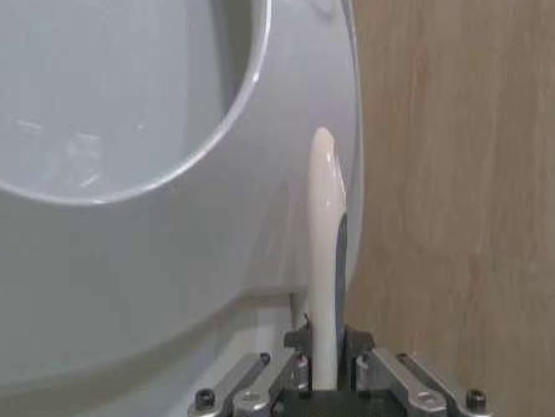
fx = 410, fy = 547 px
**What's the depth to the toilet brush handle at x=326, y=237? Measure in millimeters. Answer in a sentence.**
The distance between the lens and the toilet brush handle at x=326, y=237 is 210mm.

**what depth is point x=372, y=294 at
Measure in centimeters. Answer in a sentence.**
In camera coordinates, point x=372, y=294 has a depth of 59.6cm.

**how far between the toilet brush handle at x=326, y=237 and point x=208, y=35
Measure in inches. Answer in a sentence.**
The distance separating the toilet brush handle at x=326, y=237 and point x=208, y=35 is roughly 5.1in.

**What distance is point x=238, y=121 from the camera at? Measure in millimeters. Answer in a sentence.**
From where the picture was taken, point x=238, y=121 is about 228mm away.

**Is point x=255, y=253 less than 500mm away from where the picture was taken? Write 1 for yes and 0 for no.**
1

